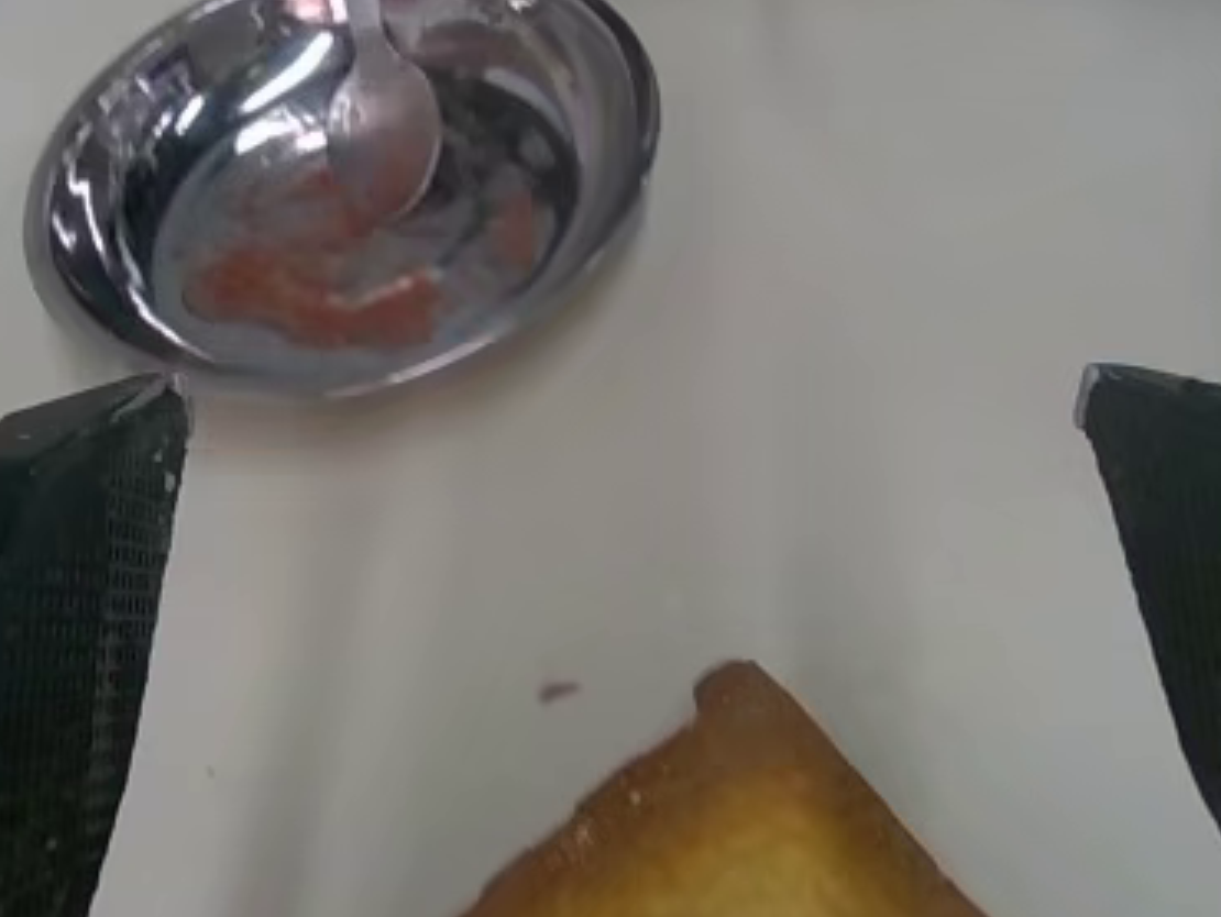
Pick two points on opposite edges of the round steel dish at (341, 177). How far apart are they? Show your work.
Physical span ≈ 13.9 cm
Endpoints: (31, 266), (656, 88)
Span in pixels = sqrt((656 - 31)^2 + (266 - 88)^2) = 650 px
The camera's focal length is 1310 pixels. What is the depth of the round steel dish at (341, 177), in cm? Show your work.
Depth = focal length * physical span / span in pixels = 1310 * 13.9 / 650 = 28.0 cm
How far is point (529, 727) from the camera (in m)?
0.214
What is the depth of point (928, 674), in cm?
20.9
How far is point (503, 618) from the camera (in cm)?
22.8
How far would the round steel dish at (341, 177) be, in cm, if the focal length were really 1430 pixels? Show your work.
Depth = focal length * physical span / span in pixels = 1430 * 13.9 / 650 = 30.6 cm
